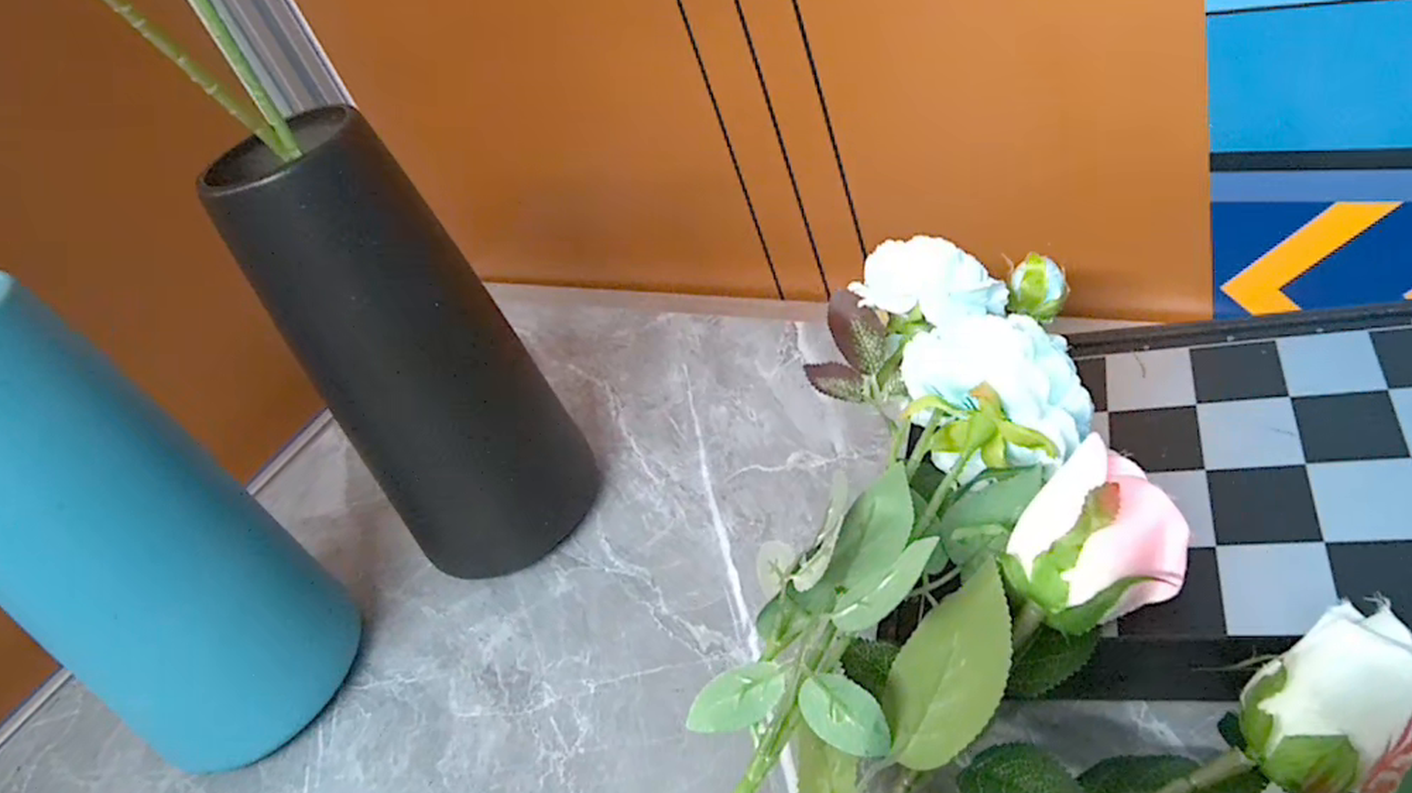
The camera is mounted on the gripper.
- Would the gripper need to open less wide for the teal vase at (37, 466) than for the pink rose at (1100, 531)?
- No
- If the teal vase at (37, 466) were pushed straight away from the pink rose at (1100, 531), which way would it move from the camera's view, left or right?
- Left
- The teal vase at (37, 466) is bigger than the pink rose at (1100, 531) in real life: false or true?
- True
- Does the right half of the photo contain more or less of the black vase at (470, 442) than the left half?
- Less
- Suppose I flip the picture like a mirror. Where does the black vase at (470, 442) land relative to the teal vase at (37, 466): left or right?
- Left
- If the pink rose at (1100, 531) were pushed sideways toward the image's middle, would it go right or left?
- Left
